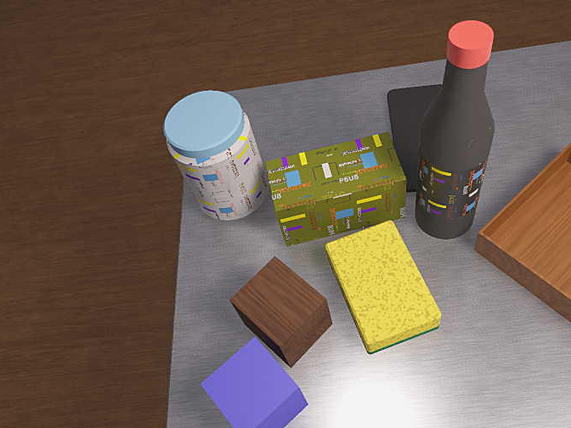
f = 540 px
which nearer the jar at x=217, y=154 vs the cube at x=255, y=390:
cube
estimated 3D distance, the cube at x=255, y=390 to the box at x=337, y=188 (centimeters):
19.7
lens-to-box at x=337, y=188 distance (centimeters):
51.1
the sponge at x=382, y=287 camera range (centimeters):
49.1
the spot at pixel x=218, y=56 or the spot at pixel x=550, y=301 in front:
spot at pixel x=550, y=301
